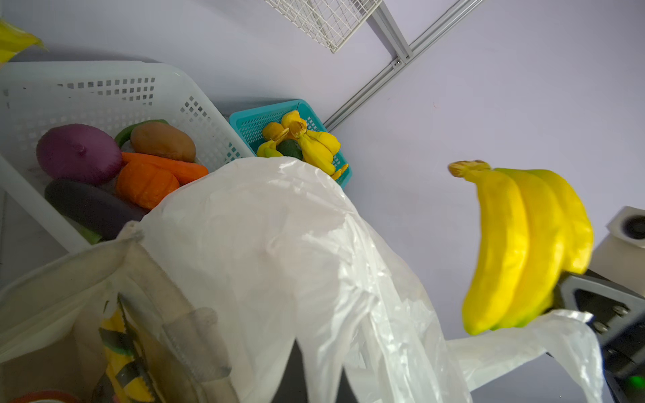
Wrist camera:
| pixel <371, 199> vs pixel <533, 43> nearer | Pixel <533, 43> |
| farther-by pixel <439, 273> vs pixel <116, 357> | 54.5 cm |
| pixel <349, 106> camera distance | 78.5 cm |
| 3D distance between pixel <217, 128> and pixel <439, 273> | 68.8 cm |
